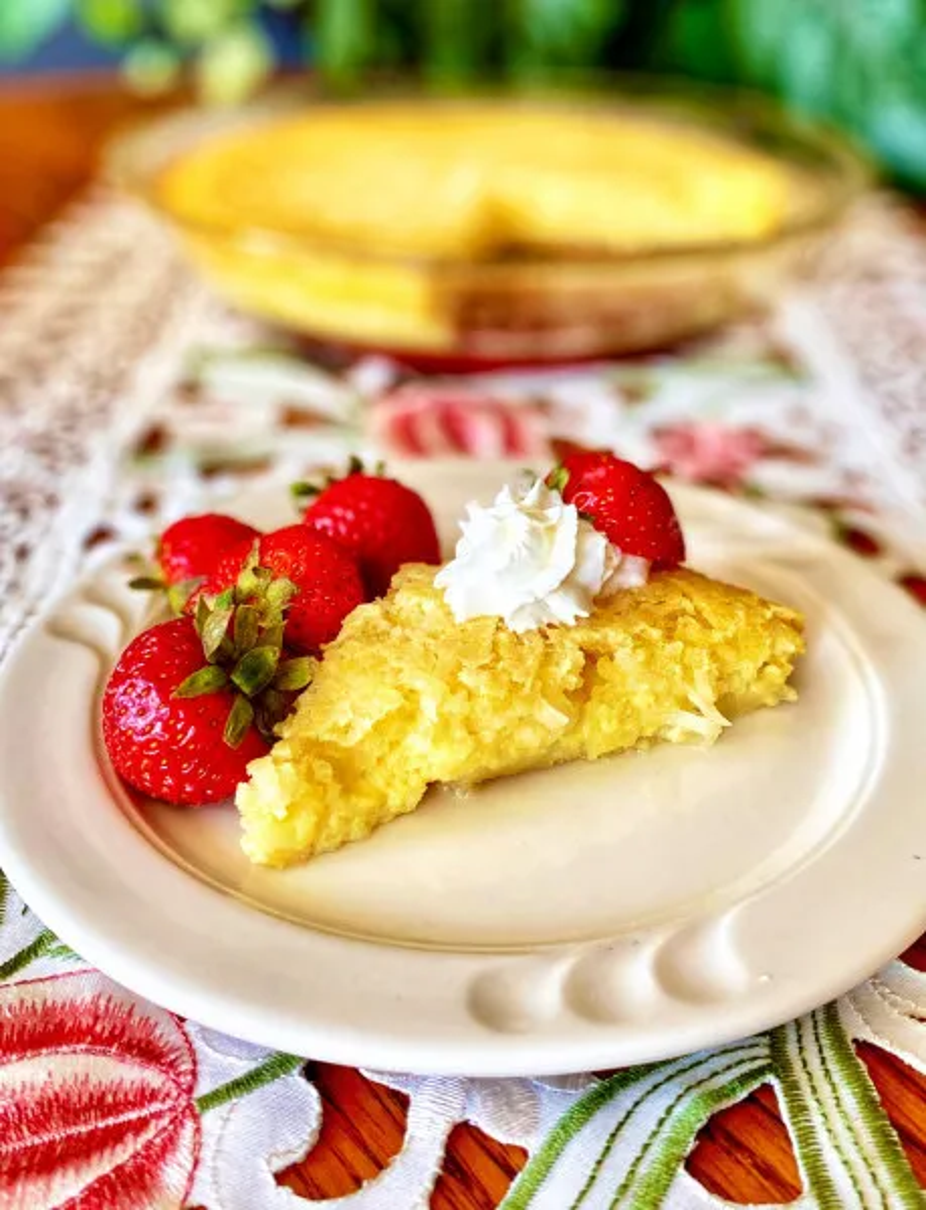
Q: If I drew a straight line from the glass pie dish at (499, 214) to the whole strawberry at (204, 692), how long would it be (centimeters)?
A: Best guess: 33.9 centimeters.
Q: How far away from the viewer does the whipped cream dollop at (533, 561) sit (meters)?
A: Somewhere near 0.395 meters.
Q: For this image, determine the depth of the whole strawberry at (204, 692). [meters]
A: About 0.372 meters from the camera.
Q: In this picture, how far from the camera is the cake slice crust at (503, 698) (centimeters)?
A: It's roughly 38.3 centimeters from the lens.
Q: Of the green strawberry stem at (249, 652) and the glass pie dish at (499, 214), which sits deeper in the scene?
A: It would be the glass pie dish.
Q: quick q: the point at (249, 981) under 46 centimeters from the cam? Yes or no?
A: yes
